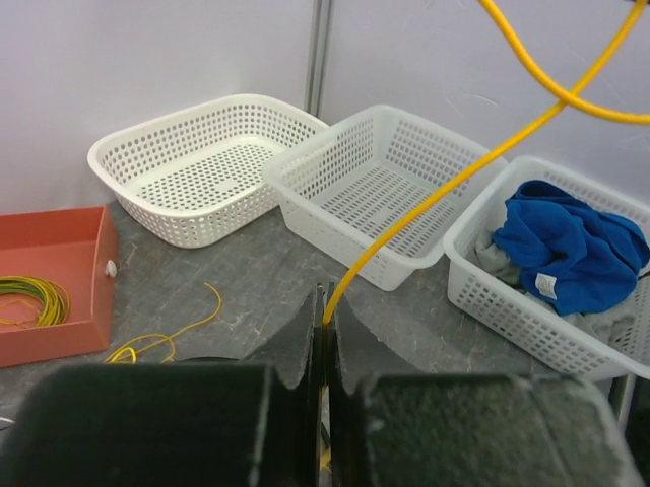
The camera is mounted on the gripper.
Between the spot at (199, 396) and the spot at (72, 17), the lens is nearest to the spot at (199, 396).
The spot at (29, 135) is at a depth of 504 mm.
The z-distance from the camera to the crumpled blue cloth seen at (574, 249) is 465 mm.
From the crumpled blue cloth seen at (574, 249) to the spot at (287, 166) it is 381 mm.
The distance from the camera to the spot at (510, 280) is 532 mm.
